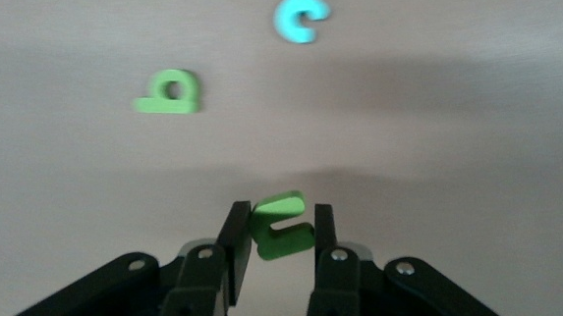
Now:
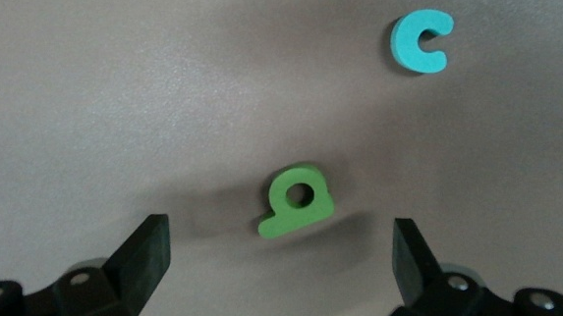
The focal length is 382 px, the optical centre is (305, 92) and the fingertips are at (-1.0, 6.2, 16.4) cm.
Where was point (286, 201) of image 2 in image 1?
[161, 90]
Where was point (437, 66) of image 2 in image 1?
[309, 38]
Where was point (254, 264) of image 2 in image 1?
[123, 126]
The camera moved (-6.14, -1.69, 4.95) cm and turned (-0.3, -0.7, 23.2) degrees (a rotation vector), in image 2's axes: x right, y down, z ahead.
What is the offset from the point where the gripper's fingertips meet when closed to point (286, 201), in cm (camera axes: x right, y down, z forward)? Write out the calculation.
Same point in image 1: (161, 90)
Lens distortion: small
Without the rotation = (161, 90) rotated by (0.3, 0.7, -23.2) degrees = (177, 144)
Disparity in x = 177 - 286 = -109 px
Pixels from centre = 177 - 305 = -128 px
Depth = (focal length · move right - pixels from centre · move ahead) / disparity = (382 · (-6.14) - (-128) · 4.95) / (-109) = (-2345.48 - (-633.6)) / (-109) = -1711.88 / (-109) = 15.7 cm
Right of the camera = (x - centre x) · depth / focal length = (286 - 305) · 15.7 / 382 = -0.8 cm
Down from the camera = (y - centre y) · depth / focal length = (201 - 92) · 15.7 / 382 = 4.5 cm
Offset = (right, down, depth) - fingertips = (-0.8, 4.5, 15.7) - (-1.0, 6.2, 16.4) = (0.2, -1.7, -0.7) cm
Is that point where the fingertips would close? maybe
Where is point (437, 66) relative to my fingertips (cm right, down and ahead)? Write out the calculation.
Same point in image 1: (309, 38)
Lens distortion: small
Without the rotation = (309, 38) rotated by (0.3, 0.7, -23.2) degrees = (292, 38)
Disparity in x = 292 - 437 = -145 px
Pixels from centre = 292 - 305 = -13 px
Depth = (focal length · move right - pixels from centre · move ahead) / disparity = (382 · (-6.14) - (-13) · 4.95) / (-145) = (-2345.48 - (-64.35)) / (-145) = -2281.13 / (-145) = 15.7 cm
Right of the camera = (x - centre x) · depth / focal length = (437 - 305) · 15.7 / 382 = 5.4 cm
Down from the camera = (y - centre y) · depth / focal length = (66 - 92) · 15.7 / 382 = -1.1 cm
Offset = (right, down, depth) - fingertips = (5.4, -1.1, 15.7) - (-1.0, 6.2, 16.4) = (6.4, -7.3, -0.7) cm
Is that point where the fingertips would close? no
